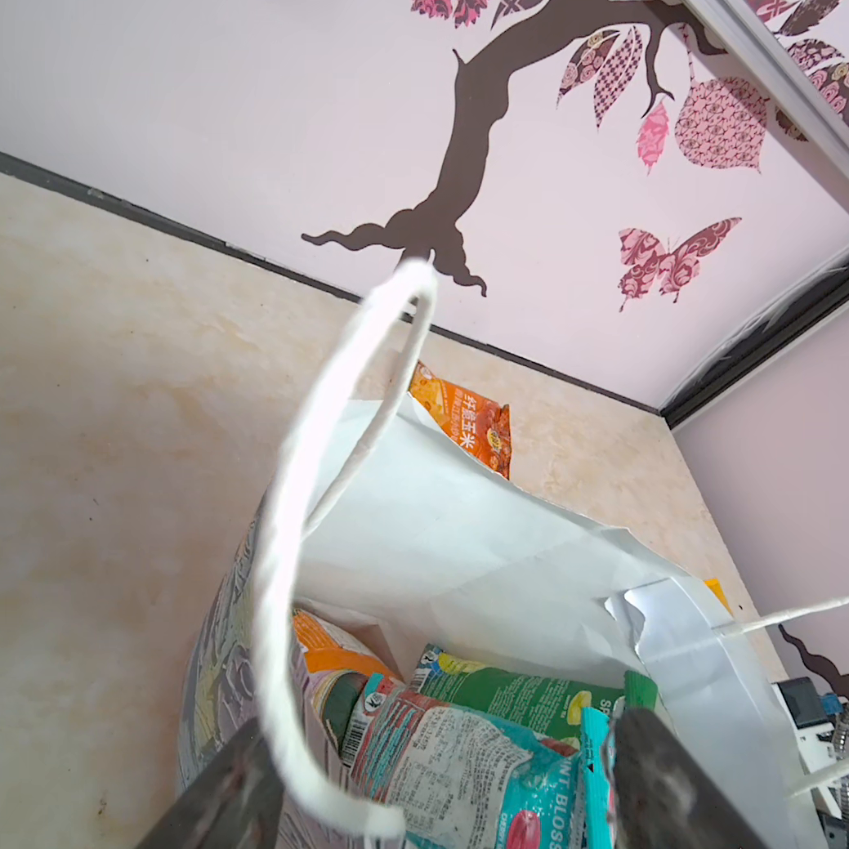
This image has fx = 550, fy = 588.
Need depth of the teal packet @ [489, 793] from the camera. Tell me briefly. Looks like 21.0 cm.
Need depth of the green packet @ [538, 701] from the camera. Tell me briefly. Looks like 27.8 cm.
Check: the green packet @ [538, 701] lies to the left of the end effector? Yes or no? No
Tell me the up/down offset of the teal packet @ [489, 793] relative to the end effector's line of sight in the wrist image. Answer in a sentence. Move 12.2 cm down.
